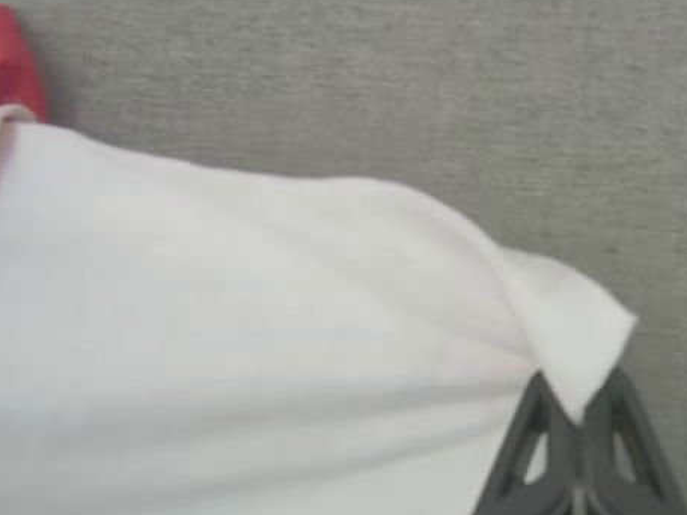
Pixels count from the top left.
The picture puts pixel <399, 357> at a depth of 14 centimetres.
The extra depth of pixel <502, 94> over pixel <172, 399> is 3 centimetres.
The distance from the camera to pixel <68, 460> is 16 centimetres.
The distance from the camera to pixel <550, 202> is 17 centimetres.
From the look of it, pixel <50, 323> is 17 centimetres from the camera.
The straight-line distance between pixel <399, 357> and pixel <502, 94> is 8 centimetres.
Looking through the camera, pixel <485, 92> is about 18 centimetres away.
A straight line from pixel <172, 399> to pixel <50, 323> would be 3 centimetres long.
